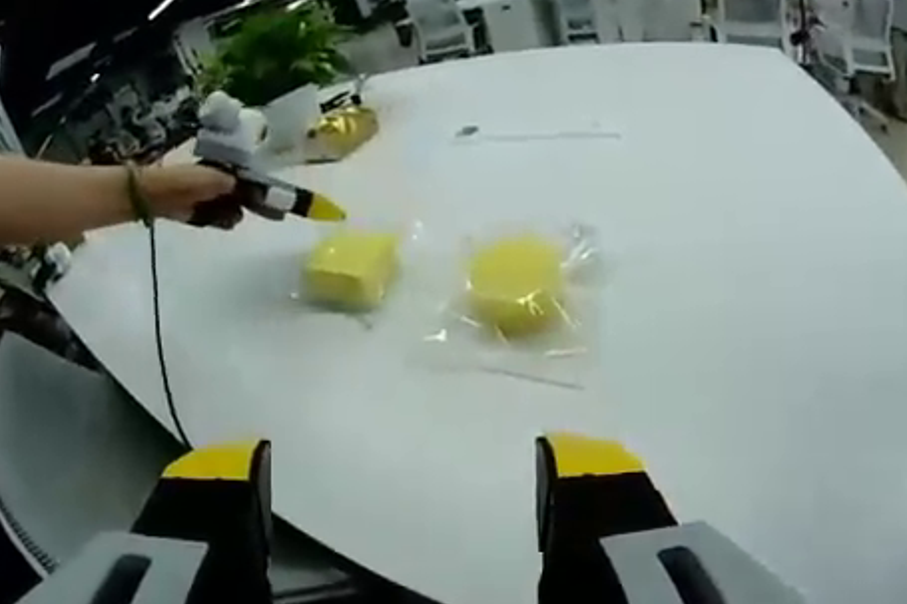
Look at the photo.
Prompt: If I exchange the positions of the round block at column 517, row 282 and the square block at column 351, row 268, which way does the round block at column 517, row 282 travel in this photo, left or right?
Response: Left.

Prompt: A gripper starting at the camera moves straight at a fixed speed. Which of the round block at column 517, row 282 or the potted plant at column 280, row 46 takes less time to reach?
Response: The round block.

Prompt: Which of the potted plant at column 280, row 46 or the round block at column 517, row 282 could a straight wire from the camera reach only using the longer length?
Response: The potted plant.

Prompt: If you tore the picture into two strips with a vertical tear separating the round block at column 517, row 282 from the potted plant at column 280, row 46, which strip would the round block at column 517, row 282 be on, the right or left strip?
Response: Right.

Prompt: If you convert top-origin pixel y to y-up coordinates using y' = height - y, which has the larger y', the potted plant at column 280, row 46 or the square block at column 351, row 268?
Response: The potted plant.

